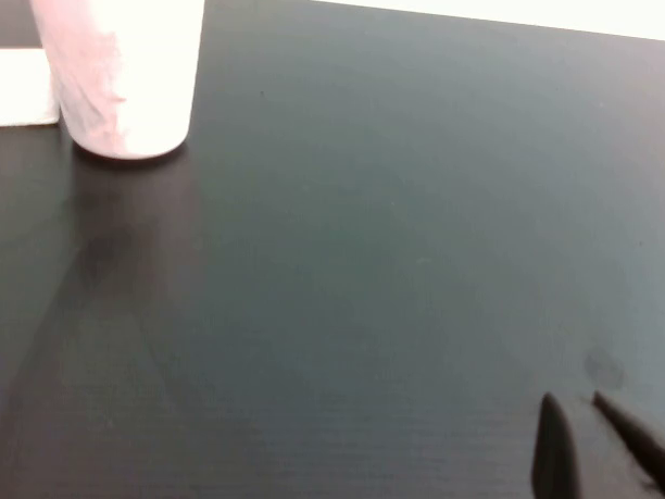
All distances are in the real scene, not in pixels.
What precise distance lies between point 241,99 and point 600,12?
33.0 centimetres

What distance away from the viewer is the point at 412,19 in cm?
47.3

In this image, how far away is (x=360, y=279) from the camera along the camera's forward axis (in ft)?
0.849

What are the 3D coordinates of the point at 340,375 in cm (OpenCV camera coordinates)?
(0.3, 4.3, 22.1)

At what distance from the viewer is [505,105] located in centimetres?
38.9

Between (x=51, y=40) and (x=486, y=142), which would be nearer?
(x=51, y=40)

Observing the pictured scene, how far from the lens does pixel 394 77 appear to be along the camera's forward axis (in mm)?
400

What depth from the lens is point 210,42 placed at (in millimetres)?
405

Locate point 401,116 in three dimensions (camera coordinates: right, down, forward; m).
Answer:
(0.038, -0.073, 0.365)

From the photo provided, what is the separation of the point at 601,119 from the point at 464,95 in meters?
0.081

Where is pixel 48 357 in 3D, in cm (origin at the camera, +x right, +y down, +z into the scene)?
(-9.1, 3.5, 21.0)

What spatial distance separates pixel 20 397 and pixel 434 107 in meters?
0.267

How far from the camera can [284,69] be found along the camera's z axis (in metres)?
0.391

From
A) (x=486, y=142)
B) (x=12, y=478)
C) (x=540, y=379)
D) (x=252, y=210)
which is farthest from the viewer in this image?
(x=486, y=142)

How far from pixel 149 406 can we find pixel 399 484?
7.9cm

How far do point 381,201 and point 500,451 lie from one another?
0.131 m

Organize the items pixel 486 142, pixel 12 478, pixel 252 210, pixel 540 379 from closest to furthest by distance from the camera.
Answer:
pixel 12 478 → pixel 540 379 → pixel 252 210 → pixel 486 142

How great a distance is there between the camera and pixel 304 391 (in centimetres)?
21.4

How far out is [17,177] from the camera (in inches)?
10.94

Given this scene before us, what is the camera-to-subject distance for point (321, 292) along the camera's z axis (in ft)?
0.822

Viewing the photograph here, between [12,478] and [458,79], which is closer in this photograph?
[12,478]

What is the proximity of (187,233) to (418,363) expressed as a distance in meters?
0.107

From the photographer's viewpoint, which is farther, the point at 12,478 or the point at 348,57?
the point at 348,57
